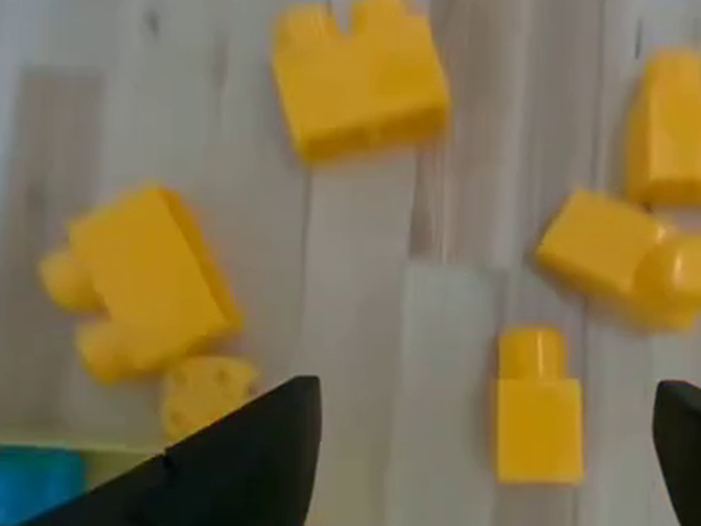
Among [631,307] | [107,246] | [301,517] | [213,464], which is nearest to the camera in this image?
[213,464]

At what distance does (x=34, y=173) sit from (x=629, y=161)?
10.08 inches

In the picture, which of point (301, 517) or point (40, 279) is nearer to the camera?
point (301, 517)

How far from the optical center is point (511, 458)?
22.7cm

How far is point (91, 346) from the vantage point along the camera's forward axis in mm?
256

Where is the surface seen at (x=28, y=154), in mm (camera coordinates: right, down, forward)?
(-138, -47, 300)

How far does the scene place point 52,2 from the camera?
1.013ft

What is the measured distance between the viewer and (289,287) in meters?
0.278

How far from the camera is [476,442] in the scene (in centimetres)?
26.0

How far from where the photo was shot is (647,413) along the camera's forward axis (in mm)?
254

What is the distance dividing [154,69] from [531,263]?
0.186m

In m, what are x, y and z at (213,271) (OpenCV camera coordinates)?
(-0.054, 0.004, 0.267)

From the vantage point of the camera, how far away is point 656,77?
0.810 feet

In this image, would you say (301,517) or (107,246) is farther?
(107,246)

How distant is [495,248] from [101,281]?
157mm

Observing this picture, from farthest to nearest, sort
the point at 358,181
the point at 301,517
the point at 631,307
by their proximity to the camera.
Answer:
the point at 358,181
the point at 631,307
the point at 301,517

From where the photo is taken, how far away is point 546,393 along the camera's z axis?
0.229 metres

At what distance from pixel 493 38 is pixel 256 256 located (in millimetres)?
142

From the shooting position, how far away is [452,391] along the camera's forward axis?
0.264 m

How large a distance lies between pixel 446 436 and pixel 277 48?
0.173 metres

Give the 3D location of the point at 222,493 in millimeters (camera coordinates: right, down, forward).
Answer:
(-13, 25, 69)

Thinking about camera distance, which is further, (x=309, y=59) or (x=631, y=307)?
(x=309, y=59)

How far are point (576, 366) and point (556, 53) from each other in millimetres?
138
